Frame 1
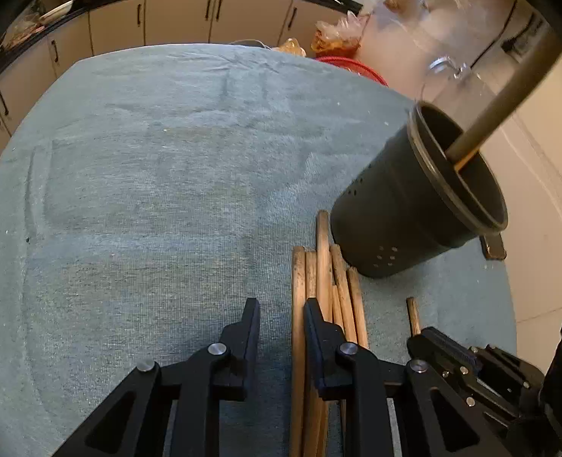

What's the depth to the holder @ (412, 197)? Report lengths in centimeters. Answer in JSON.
{"estimate_cm": 9.4}
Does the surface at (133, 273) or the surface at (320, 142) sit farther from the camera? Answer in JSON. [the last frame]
{"estimate": "surface at (320, 142)"}
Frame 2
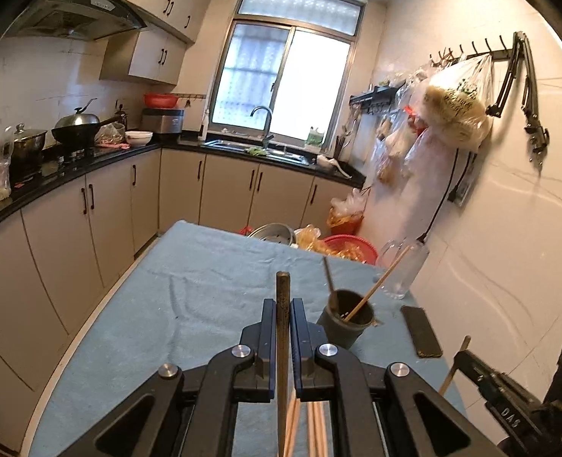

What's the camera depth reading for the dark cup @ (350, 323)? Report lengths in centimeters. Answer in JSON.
{"estimate_cm": 30.0}
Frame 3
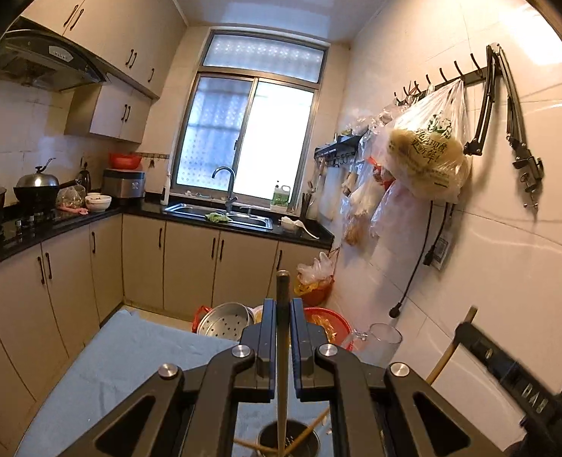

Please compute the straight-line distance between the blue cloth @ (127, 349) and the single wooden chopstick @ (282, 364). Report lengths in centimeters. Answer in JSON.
{"estimate_cm": 45.1}
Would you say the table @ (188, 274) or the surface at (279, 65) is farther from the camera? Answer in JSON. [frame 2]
{"estimate": "surface at (279, 65)"}
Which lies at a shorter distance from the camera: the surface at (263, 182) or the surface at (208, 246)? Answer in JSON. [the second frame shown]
{"estimate": "surface at (208, 246)"}
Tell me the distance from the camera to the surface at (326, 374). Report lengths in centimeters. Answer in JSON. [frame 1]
{"estimate_cm": 6.6}
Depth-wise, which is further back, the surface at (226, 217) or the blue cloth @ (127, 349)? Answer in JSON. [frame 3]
{"estimate": "surface at (226, 217)"}
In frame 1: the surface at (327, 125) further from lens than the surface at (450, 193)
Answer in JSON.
{"estimate": true}
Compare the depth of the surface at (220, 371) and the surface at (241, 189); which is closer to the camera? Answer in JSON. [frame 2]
{"estimate": "surface at (220, 371)"}
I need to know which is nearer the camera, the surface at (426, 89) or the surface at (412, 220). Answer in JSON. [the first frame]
{"estimate": "surface at (412, 220)"}
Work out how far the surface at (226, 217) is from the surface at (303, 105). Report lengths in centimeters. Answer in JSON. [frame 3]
{"estimate_cm": 124.2}
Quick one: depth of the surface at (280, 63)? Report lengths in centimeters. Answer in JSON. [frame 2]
{"estimate_cm": 171.1}
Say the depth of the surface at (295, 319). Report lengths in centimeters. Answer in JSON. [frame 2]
{"estimate_cm": 9.8}
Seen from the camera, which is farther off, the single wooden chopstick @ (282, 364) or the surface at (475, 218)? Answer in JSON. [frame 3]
{"estimate": "surface at (475, 218)"}
